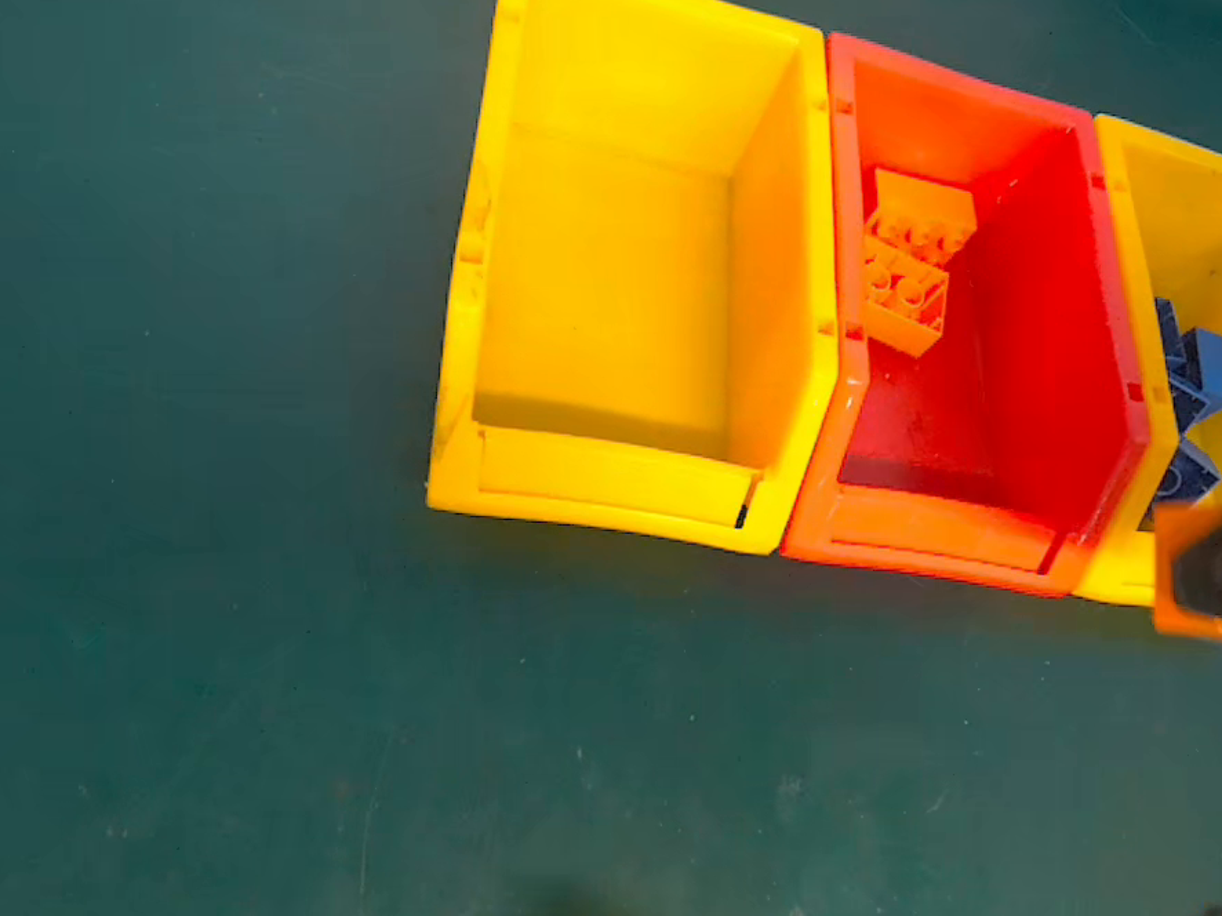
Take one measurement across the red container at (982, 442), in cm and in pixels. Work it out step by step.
Real size ≈ 18.2 cm
Edge pixels: (957, 577), (1002, 88)
Size in the image = sqrt((1002 - 957)^2 + (577 - 88)^2) = 491 px
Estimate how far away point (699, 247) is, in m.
0.392
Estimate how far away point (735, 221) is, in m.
0.398
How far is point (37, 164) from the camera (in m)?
0.320
